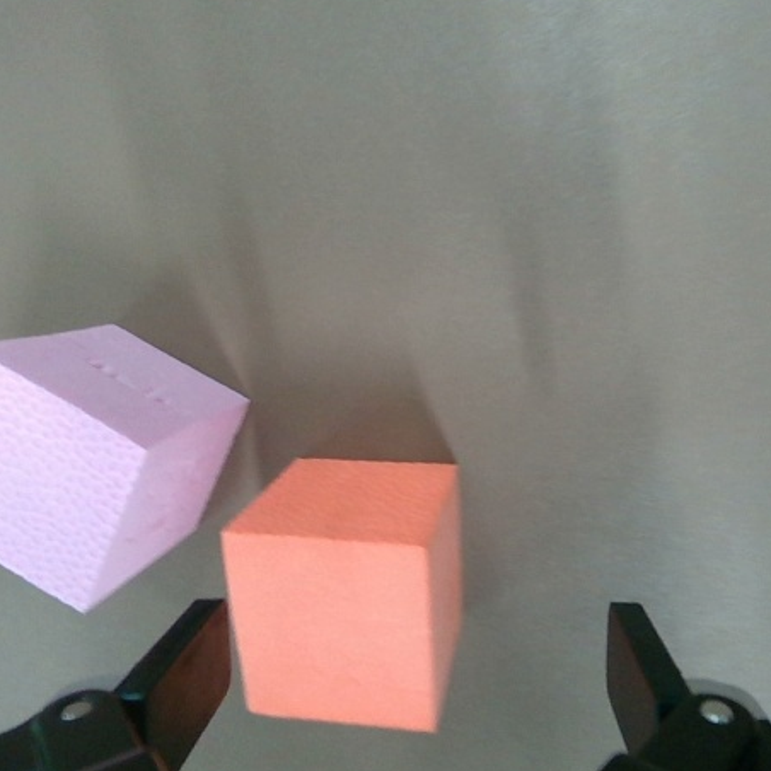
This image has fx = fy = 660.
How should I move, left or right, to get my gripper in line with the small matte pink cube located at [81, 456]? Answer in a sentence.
Relative to the end effector, the small matte pink cube located at [81, 456] falls on the left.
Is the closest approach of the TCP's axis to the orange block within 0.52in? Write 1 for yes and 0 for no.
0
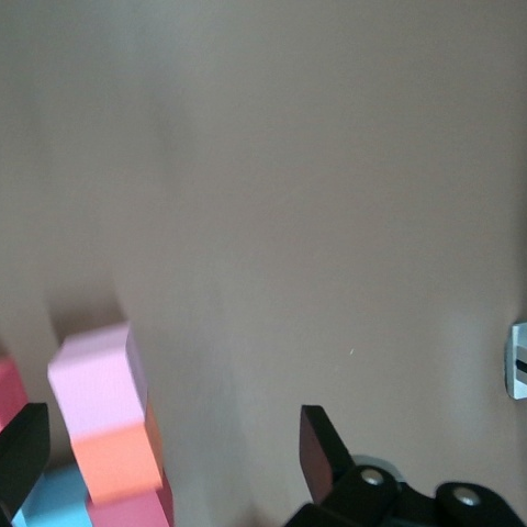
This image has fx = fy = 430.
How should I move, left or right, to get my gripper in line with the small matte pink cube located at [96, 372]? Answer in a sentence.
Relative to the end effector, the small matte pink cube located at [96, 372] falls on the left.
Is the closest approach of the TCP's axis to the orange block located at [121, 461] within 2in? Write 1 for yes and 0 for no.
0
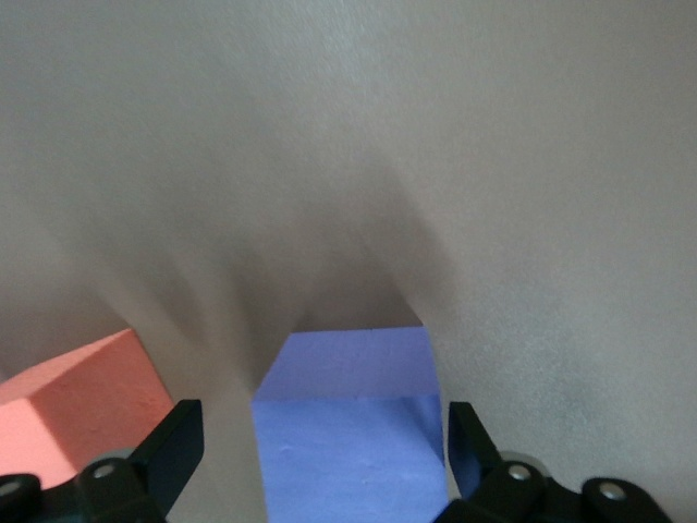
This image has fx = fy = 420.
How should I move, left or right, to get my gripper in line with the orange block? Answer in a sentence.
Relative to the end effector, the orange block falls on the left.
